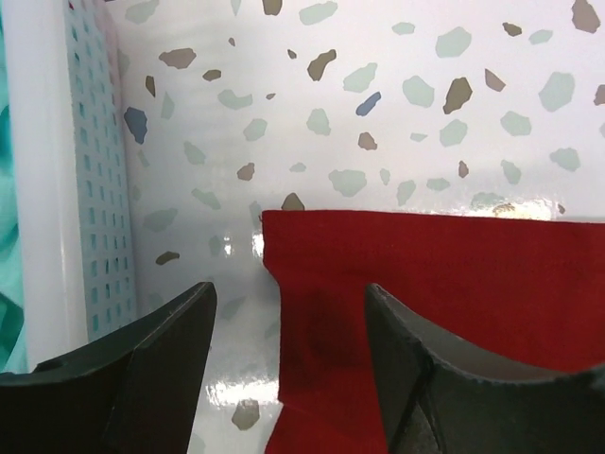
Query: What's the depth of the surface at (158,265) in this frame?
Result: 204 mm
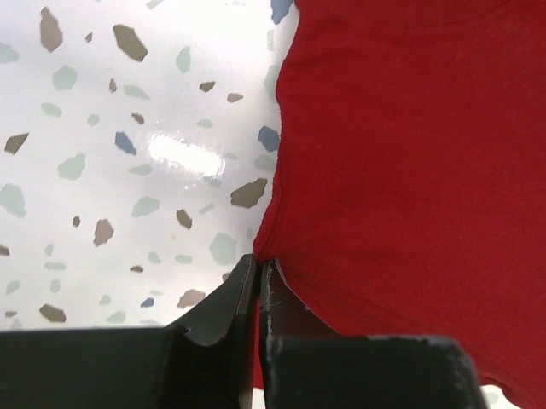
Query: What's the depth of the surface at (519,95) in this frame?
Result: 187 mm
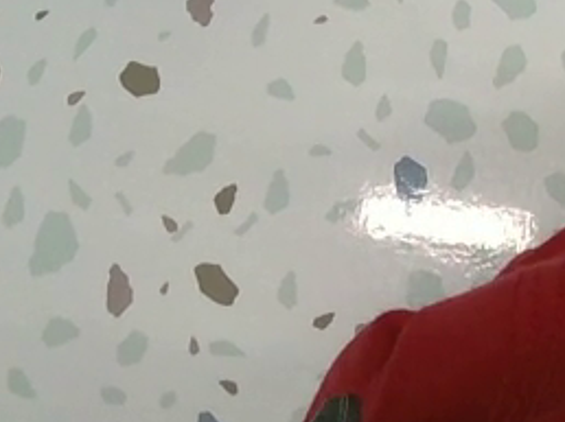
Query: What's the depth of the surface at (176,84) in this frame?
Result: 359 mm
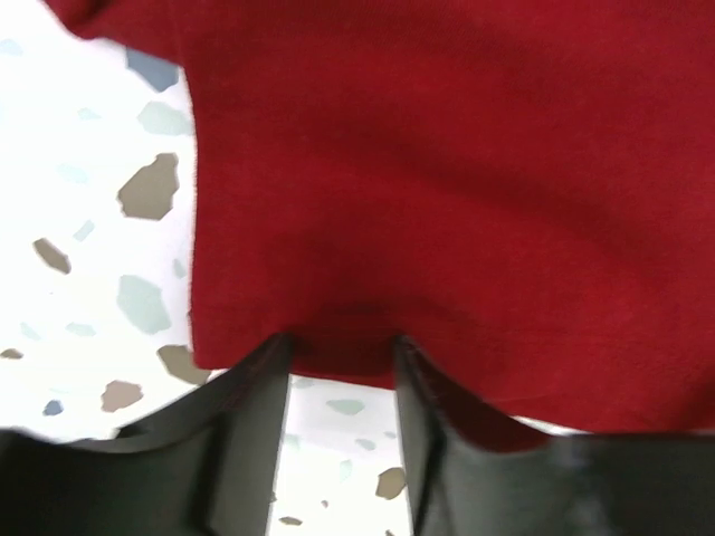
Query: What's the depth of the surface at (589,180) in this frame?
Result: 117 mm
